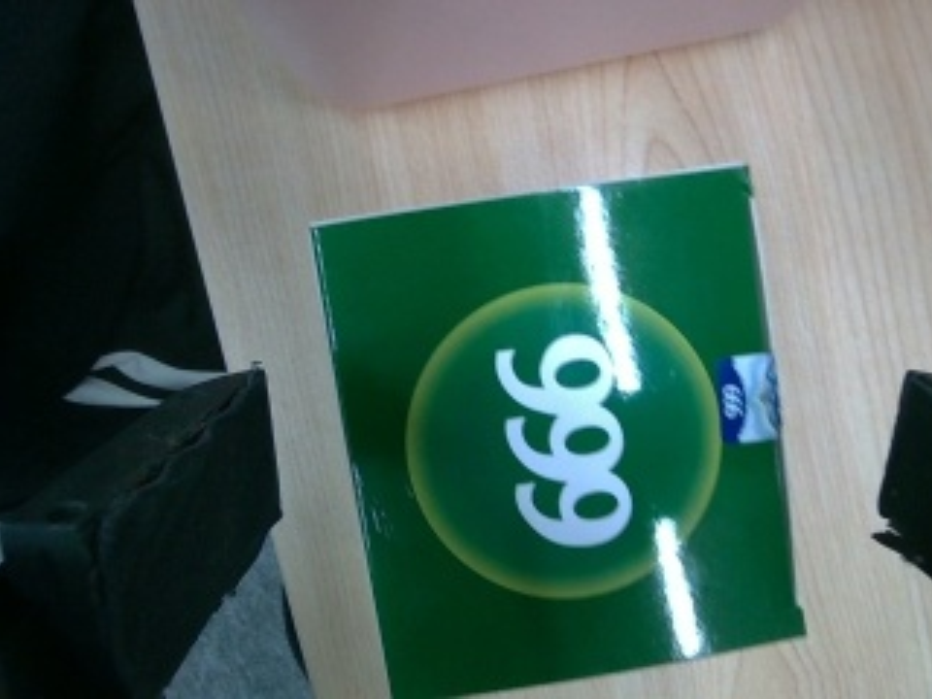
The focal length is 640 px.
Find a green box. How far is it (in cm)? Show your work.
Location: (557, 385)
Endpoints: (354, 464), (775, 404)
Size in the image = √((775 − 354)² + (464 − 404)²) = 425 px
Actual size ≈ 7.3 cm
Distance from the camera = focal length × actual size ÷ size in the image = 640 × 7.3 ÷ 425 = 11.0 cm
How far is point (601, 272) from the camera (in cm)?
10.7
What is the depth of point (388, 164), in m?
0.177
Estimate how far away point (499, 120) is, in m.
0.178
